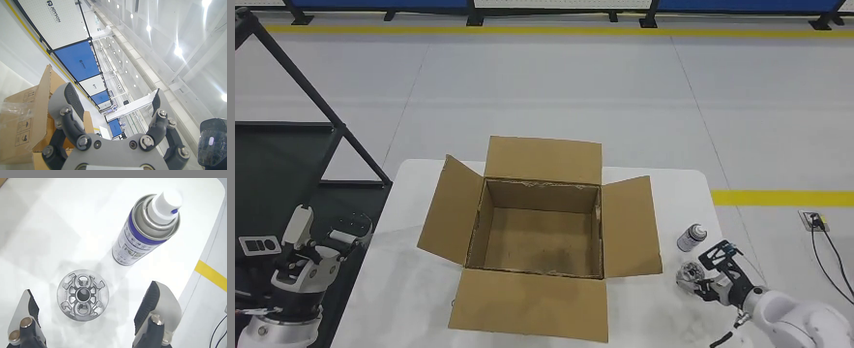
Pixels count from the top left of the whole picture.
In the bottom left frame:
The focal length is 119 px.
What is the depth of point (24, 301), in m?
0.097
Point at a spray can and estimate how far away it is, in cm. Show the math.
Pixel: (146, 230)
Edge pixels: (133, 207), (160, 245)
Span in pixels = √((160 - 133)² + (245 - 207)²) = 47 px
Real span ≈ 4.2 cm
Depth = focal length · real span / span in pixels = 119 · 4.2 / 47 = 10.6 cm
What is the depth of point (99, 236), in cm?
19.4
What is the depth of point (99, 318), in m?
0.181
